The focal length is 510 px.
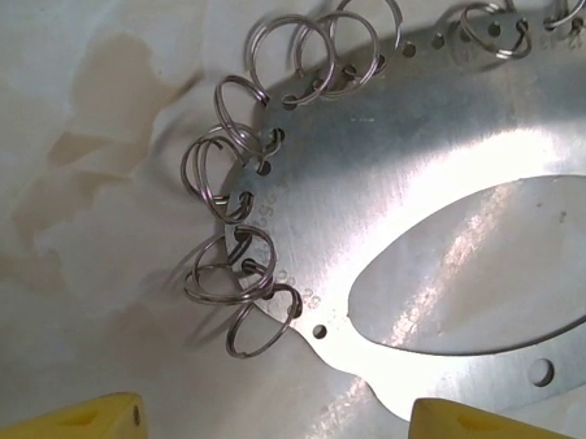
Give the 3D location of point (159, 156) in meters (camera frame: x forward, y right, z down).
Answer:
(0.138, -0.036, -0.017)

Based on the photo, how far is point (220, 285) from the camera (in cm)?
14.1

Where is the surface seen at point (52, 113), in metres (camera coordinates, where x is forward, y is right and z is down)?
(0.132, -0.063, -0.028)

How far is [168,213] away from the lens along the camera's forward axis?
13.8 centimetres

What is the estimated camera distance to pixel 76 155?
0.436ft

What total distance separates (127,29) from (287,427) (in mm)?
119

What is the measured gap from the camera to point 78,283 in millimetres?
133

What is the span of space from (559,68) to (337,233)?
3.54 inches

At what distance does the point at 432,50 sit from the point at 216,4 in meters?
0.065

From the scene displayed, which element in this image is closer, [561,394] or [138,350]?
[138,350]

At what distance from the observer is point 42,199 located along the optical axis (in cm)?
13.1

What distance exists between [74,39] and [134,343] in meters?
0.082

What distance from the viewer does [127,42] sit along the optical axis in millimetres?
136

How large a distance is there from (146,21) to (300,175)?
5.9cm

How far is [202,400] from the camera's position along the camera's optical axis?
140 mm

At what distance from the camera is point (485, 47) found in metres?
0.157

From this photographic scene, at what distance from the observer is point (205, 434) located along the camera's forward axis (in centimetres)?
14.1

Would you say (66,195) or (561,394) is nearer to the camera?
(66,195)

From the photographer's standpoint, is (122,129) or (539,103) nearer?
(122,129)

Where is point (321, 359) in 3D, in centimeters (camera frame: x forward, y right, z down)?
(14.8, 0.8, 4.1)

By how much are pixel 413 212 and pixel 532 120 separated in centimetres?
4.9
